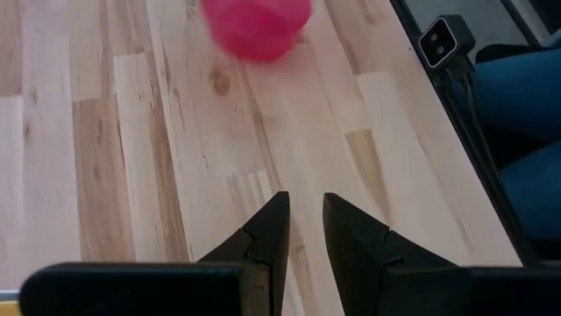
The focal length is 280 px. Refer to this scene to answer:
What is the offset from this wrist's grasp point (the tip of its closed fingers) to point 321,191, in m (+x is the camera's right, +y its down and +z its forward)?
(0.029, 0.011, 0.179)

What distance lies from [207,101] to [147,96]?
0.206 ft

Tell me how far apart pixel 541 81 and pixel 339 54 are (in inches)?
20.29

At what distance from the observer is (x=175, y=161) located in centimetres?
28.1

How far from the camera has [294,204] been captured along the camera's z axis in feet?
0.922

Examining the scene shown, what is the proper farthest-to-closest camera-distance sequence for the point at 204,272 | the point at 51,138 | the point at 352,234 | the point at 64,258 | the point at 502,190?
the point at 502,190
the point at 51,138
the point at 64,258
the point at 352,234
the point at 204,272

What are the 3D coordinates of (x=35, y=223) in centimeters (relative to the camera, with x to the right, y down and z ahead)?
(-21.9, 5.4, 24.8)

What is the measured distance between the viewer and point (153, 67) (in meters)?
0.315

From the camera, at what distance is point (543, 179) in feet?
1.759

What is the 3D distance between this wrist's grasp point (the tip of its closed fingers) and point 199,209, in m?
0.184

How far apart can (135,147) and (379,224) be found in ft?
0.884

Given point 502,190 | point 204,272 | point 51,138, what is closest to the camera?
point 204,272

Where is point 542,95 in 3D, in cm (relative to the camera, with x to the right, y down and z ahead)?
(53.3, -13.7, 57.8)

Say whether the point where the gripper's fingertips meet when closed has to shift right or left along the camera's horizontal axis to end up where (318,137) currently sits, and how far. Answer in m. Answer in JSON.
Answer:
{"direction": "right", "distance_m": 0.029}

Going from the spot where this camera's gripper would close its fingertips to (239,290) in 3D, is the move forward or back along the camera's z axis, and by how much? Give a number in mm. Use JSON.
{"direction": "back", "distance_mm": 75}

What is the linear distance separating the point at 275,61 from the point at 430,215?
24.2 cm

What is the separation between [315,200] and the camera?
0.285 meters

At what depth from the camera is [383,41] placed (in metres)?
0.367

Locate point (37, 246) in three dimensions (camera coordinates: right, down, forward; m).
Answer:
(-0.212, 0.073, 0.243)

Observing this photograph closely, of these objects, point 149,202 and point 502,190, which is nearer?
point 149,202

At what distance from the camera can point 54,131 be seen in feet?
0.912

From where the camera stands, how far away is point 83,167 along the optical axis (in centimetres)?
26.9

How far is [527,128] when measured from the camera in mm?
612

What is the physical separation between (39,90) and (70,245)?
0.166 m

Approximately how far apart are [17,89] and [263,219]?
1.144 ft

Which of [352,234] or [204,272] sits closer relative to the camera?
[204,272]

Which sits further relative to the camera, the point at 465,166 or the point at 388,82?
the point at 388,82
